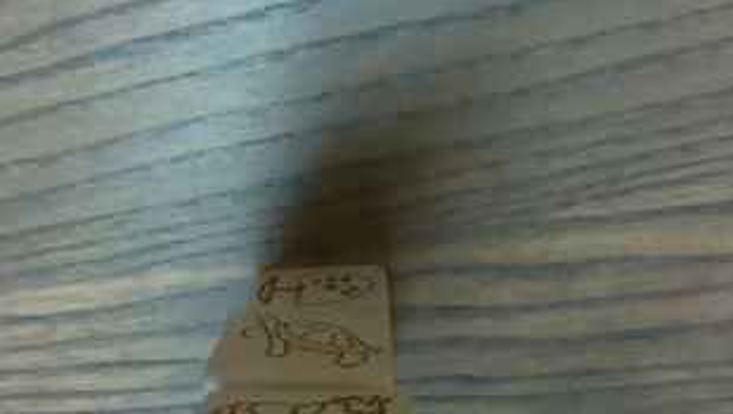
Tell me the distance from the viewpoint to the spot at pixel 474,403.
18.4 centimeters or so.
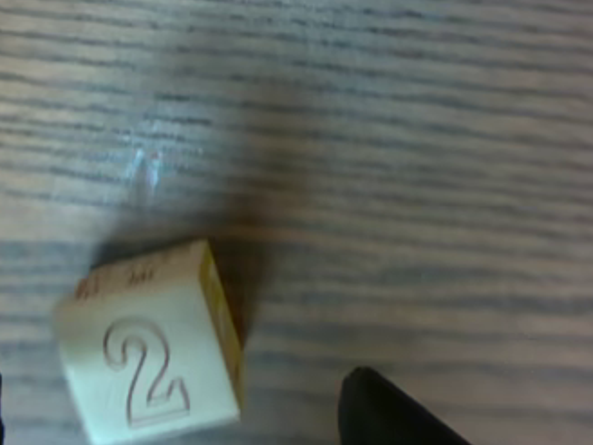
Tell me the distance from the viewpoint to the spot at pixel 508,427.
14.9 centimeters or so.
